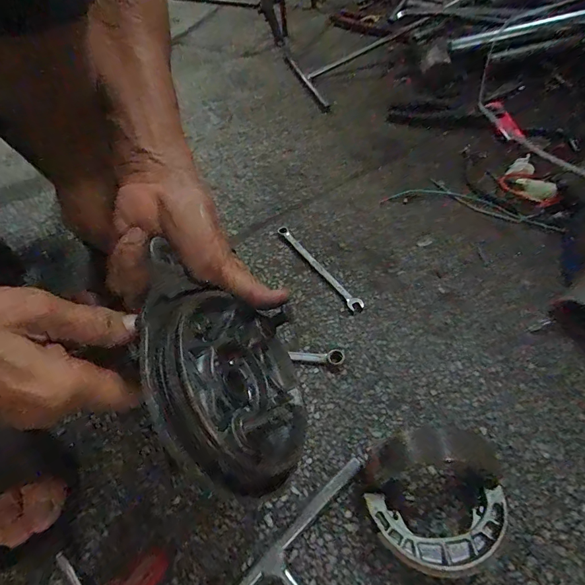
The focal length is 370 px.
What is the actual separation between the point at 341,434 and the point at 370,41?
751mm

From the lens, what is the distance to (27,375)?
17.0 cm

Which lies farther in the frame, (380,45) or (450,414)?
(380,45)

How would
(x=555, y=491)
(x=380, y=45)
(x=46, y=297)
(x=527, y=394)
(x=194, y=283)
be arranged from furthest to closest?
(x=380, y=45) → (x=527, y=394) → (x=555, y=491) → (x=194, y=283) → (x=46, y=297)

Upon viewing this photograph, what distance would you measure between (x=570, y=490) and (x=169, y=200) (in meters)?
0.37

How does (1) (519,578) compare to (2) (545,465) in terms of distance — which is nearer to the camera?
(1) (519,578)

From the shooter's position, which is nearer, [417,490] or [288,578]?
[288,578]

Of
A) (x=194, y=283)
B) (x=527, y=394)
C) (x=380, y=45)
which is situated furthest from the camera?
(x=380, y=45)

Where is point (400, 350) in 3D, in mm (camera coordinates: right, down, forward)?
(104, 56, 361)

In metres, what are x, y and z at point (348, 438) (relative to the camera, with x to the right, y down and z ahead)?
(0.048, 0.124, 0.318)

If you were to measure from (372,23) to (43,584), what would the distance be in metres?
0.95

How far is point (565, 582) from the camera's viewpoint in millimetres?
265

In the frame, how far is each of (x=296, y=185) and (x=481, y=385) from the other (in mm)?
315

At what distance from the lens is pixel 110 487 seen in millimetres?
300

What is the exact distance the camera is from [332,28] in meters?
0.80

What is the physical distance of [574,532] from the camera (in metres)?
0.28

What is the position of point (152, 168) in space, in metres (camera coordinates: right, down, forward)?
(-0.092, -0.081, 0.246)

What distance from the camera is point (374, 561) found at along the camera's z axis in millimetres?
272

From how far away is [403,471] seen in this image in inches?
11.97

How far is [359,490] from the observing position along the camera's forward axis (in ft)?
0.97

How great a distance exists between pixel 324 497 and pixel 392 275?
0.753ft

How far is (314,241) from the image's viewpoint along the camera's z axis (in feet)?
1.44

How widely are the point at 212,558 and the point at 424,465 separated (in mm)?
178
